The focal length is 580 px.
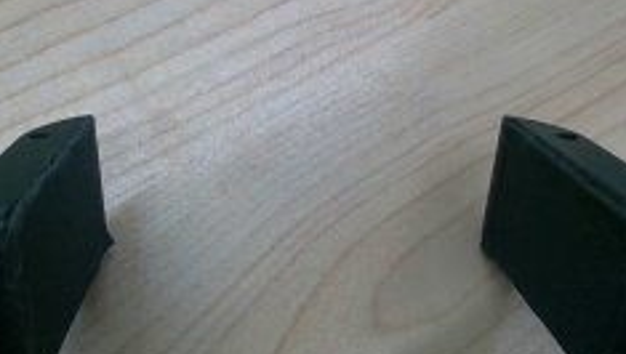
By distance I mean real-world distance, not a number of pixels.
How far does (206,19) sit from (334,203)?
0.167 feet

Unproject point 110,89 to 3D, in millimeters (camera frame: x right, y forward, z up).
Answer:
(-42, 117, 18)

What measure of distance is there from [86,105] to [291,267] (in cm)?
5.4

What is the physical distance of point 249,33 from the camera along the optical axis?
0.414ft

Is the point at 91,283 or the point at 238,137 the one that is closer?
the point at 91,283

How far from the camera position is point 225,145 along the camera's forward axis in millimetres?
115

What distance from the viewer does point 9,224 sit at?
0.07 metres

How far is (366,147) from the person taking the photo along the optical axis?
0.12 m

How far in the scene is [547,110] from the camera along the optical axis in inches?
4.92

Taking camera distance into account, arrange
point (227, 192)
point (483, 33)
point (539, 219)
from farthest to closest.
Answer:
point (483, 33)
point (227, 192)
point (539, 219)

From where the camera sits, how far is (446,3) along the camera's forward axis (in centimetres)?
13.5

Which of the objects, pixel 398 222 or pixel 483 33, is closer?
pixel 398 222

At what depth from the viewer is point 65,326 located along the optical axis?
82 mm

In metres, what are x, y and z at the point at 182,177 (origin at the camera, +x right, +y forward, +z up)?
(-0.025, 0.111, 0.000)

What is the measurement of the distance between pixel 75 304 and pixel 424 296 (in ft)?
0.20

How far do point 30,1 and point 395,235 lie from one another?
0.310ft

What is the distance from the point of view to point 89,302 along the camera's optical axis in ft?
0.33

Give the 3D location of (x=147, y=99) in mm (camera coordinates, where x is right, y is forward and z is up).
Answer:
(-34, 117, 16)

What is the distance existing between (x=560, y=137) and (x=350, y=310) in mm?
45

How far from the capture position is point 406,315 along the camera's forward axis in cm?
10.4

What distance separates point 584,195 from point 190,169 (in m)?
0.07

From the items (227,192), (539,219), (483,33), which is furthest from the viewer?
(483,33)
